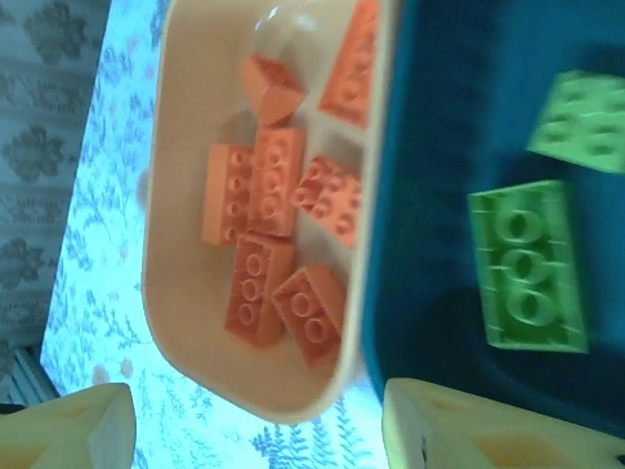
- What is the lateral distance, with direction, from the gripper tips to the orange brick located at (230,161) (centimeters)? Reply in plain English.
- Centering the tool tip on the orange brick located at (230,161) calls for a sideways translation of 1.3 centimetres to the left.
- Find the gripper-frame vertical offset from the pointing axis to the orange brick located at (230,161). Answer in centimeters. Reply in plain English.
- In the gripper's own frame, the vertical correction needed to align with the orange brick located at (230,161) is 3.3 centimetres down.
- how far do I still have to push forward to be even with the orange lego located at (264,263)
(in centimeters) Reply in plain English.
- The forward distance from the fingertips along the gripper's axis to the orange lego located at (264,263) is 19.0 centimetres.
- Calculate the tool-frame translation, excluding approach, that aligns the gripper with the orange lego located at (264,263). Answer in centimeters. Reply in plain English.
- The sideways and vertical offset from the gripper's axis to the orange lego located at (264,263) is 0.8 centimetres to the right and 8.3 centimetres down.
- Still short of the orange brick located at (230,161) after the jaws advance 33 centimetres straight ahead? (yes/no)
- No.
